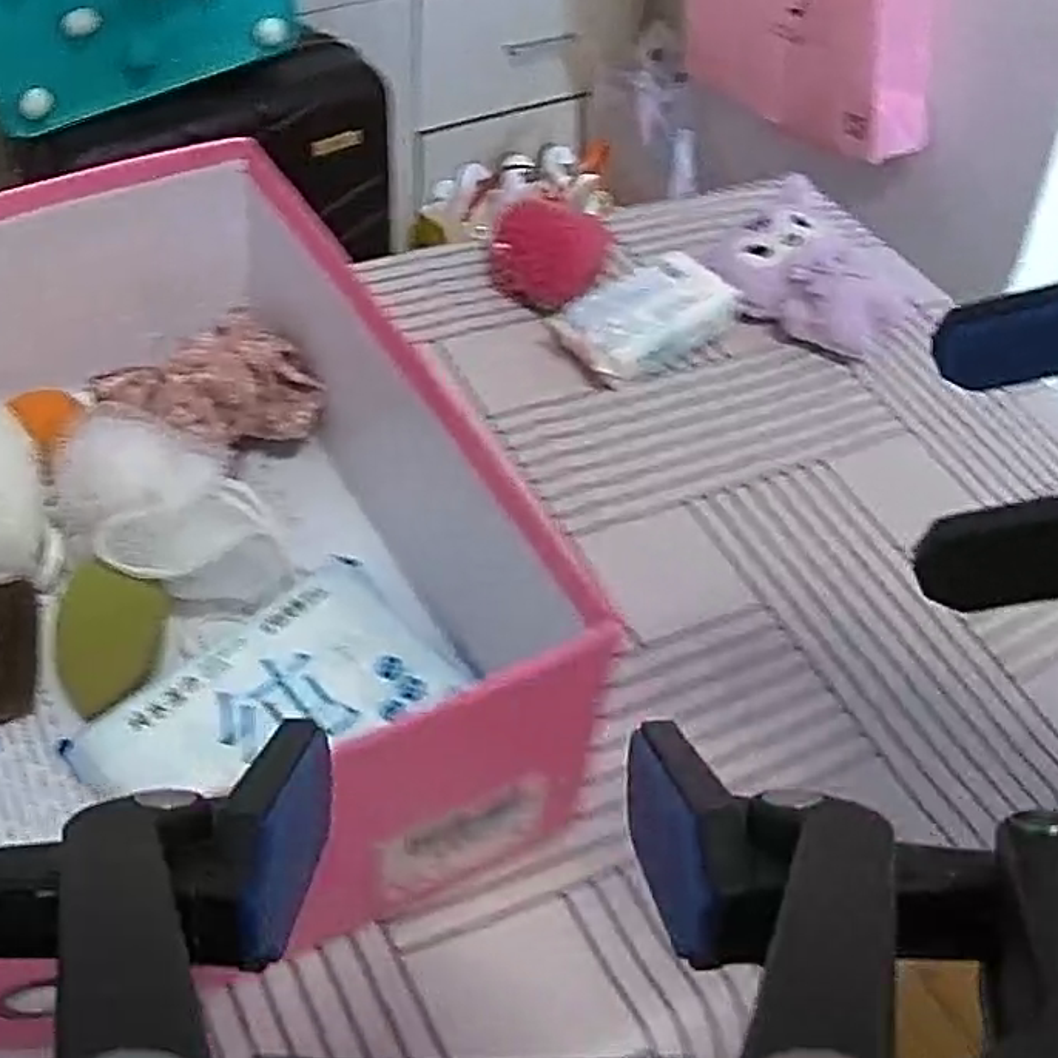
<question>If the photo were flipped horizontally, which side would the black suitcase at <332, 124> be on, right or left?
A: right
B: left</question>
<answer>A</answer>
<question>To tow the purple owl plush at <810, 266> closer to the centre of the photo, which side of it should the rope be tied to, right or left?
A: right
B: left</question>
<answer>B</answer>
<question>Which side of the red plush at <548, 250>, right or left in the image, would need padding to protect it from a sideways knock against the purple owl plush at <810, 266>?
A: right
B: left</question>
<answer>A</answer>
